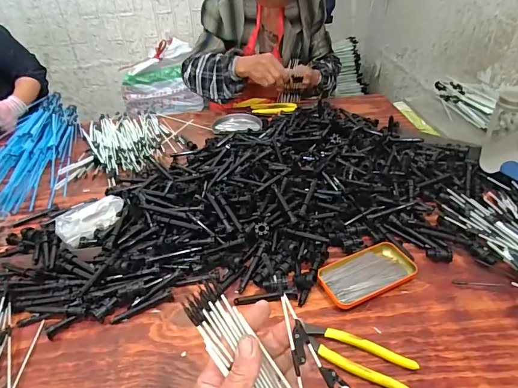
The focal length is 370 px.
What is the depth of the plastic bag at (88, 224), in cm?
67.8
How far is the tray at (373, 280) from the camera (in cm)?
58.0
